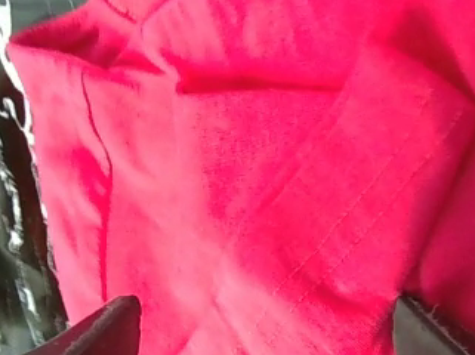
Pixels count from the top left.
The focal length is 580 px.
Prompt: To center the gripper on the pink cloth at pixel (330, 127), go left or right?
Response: Right.

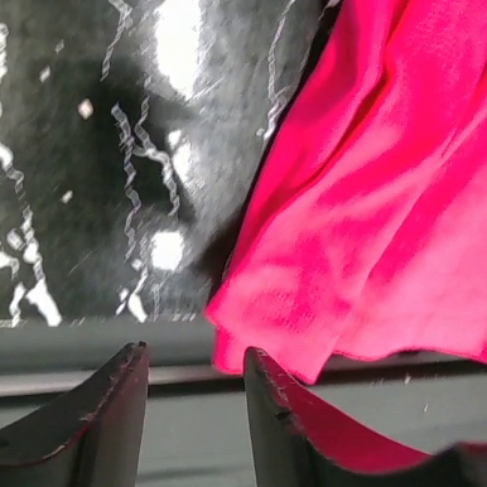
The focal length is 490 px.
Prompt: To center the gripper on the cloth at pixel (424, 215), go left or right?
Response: Right.

